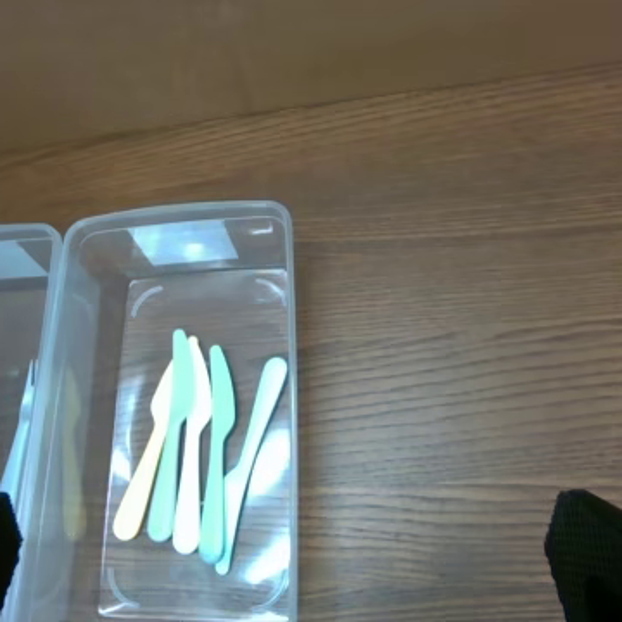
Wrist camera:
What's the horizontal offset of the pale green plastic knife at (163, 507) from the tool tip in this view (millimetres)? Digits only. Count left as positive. 92
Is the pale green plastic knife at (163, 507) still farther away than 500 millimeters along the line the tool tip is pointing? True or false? False
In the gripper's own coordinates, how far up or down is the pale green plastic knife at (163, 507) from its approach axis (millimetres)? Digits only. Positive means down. 261
